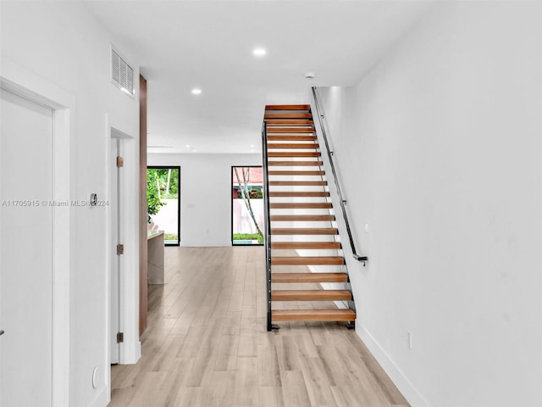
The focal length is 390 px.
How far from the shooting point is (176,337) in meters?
3.89

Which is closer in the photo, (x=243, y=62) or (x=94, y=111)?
(x=94, y=111)

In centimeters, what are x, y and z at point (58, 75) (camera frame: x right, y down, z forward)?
(-111, -67, 202)

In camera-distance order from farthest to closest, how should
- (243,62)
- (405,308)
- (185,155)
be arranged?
1. (185,155)
2. (243,62)
3. (405,308)

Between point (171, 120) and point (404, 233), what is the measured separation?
182 inches

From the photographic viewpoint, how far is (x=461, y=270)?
2049 millimetres

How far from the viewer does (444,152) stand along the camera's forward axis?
2.23m

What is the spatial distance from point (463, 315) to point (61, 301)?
2139 millimetres

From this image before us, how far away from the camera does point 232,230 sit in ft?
36.6

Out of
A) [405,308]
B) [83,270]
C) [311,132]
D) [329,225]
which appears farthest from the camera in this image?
[311,132]

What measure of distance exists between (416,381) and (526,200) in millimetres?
1569

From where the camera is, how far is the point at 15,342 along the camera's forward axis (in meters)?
1.77

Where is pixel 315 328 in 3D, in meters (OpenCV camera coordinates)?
(0.48, 1.36, 4.21)

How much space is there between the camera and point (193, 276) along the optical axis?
22.8 feet

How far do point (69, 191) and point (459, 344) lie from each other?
2.26m

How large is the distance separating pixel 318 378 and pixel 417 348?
84 cm

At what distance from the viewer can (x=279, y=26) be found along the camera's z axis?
2.67 meters

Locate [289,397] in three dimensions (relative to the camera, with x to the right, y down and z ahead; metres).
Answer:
(0.13, 1.36, 2.73)

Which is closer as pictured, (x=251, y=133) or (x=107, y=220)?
(x=107, y=220)

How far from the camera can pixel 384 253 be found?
3.24 m

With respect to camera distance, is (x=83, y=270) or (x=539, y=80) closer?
(x=539, y=80)

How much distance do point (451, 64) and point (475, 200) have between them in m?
0.80

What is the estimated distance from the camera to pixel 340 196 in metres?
4.70
